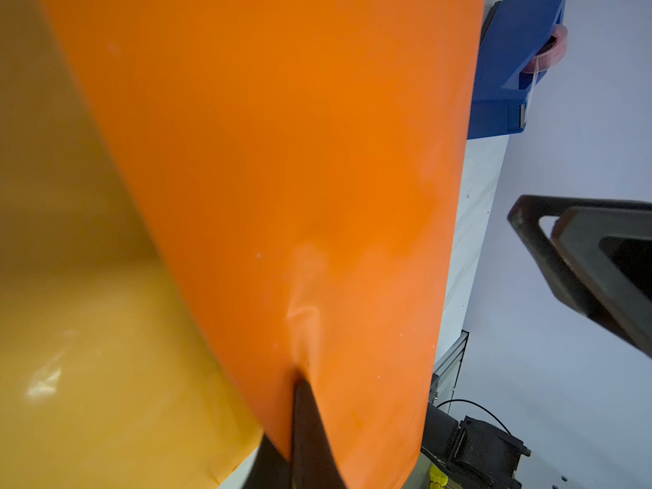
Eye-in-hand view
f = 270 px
- the spot at (10, 395) vs the spot at (610, 148) nearer: the spot at (10, 395)
- the spot at (27, 300) vs the spot at (70, 465) nearer: the spot at (27, 300)
- the spot at (577, 453) vs the spot at (267, 419) nearer: the spot at (267, 419)
- the spot at (316, 415) range from camera: 0.078 m
- 3D dist the spot at (316, 415) to the spot at (267, 419): 0.014 m
